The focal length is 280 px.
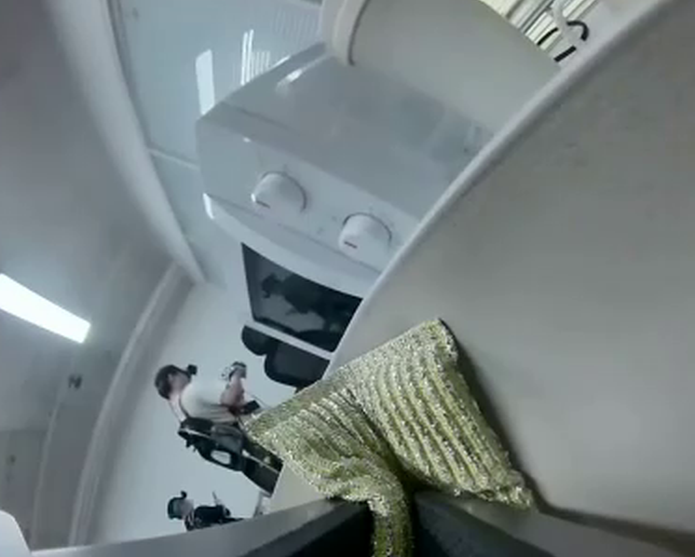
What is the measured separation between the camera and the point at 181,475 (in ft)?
8.325

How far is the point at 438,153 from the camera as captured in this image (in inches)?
9.35

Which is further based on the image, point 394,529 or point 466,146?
point 466,146

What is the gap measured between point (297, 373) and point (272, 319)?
69.6cm

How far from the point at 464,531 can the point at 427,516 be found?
2.2 cm

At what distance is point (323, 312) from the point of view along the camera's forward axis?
1.378 feet

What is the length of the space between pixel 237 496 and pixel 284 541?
3623 mm

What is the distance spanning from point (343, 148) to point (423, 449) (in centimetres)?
20.8

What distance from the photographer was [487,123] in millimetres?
192

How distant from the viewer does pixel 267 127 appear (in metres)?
0.210

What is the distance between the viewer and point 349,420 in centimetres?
10.3

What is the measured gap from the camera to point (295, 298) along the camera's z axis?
41.2 cm

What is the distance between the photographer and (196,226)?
2404mm

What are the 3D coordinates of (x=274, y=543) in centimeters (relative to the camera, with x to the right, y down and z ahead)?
(-2.2, 6.5, 5.3)

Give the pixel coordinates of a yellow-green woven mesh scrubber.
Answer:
(381,414)

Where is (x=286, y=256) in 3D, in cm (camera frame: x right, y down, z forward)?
(-5.9, -2.2, 27.9)

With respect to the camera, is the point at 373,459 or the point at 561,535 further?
the point at 373,459

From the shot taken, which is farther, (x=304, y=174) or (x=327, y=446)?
(x=304, y=174)
